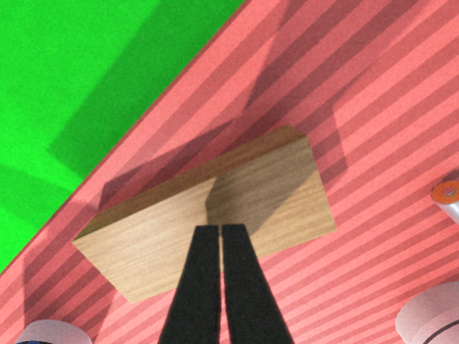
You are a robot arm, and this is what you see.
Q: How far do you have to raise or lower the gripper, in its own frame, to point straight at the block?
A: The block is 0.7 in up.
Q: Which way, up or down in the wrist camera picture, should the jaws move so they point straight at point (394, 52)?
A: Looks like up.
Q: Determine the axial distance between the fingertips and point (397, 232).
A: About 1.3 in, forward only.
Q: Estimate the sideways and vertical offset of point (350, 200) from the gripper's line of sight.
A: 2.8 in to the right and 0.1 in up should do it.
Q: Sideways move to line up with the block, please.
A: 0.2 in to the left, more or less.
